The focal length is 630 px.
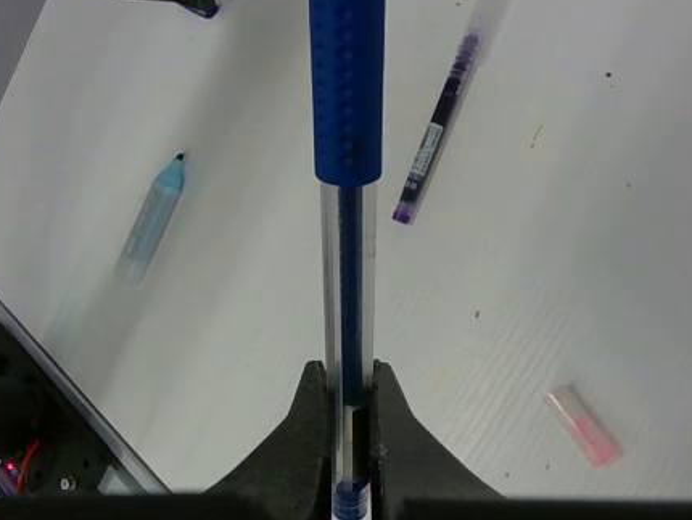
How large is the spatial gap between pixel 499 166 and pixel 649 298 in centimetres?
10.3

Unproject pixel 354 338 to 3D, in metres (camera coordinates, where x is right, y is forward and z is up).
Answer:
(0.002, 0.114, -0.014)

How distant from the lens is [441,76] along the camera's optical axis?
36.8 centimetres

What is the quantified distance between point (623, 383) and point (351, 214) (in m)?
0.23

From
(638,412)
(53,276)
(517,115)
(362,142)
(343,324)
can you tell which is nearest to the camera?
(362,142)

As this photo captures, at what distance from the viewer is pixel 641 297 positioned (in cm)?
28.7

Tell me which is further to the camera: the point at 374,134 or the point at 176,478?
the point at 176,478

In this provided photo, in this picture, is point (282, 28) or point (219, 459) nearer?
point (219, 459)

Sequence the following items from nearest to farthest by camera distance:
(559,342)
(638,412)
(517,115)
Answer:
(638,412) → (559,342) → (517,115)

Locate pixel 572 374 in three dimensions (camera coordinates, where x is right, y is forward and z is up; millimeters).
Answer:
(109, 296, -55)

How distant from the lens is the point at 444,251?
345 millimetres

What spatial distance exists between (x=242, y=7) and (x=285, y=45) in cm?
6.0

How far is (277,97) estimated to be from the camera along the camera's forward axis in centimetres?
43.4

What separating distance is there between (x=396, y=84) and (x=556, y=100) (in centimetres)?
9.9

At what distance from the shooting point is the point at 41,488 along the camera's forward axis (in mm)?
471

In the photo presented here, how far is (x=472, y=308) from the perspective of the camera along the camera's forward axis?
1.083ft

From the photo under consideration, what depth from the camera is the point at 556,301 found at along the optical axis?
0.31 metres

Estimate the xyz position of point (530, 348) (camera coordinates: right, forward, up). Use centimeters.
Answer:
(9.2, 30.9, -4.4)

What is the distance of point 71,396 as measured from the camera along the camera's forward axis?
487 mm

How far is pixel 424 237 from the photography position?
0.35 metres

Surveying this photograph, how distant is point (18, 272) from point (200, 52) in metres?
0.26

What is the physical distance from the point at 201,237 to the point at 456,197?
19.0 centimetres

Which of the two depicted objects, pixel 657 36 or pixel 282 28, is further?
pixel 282 28
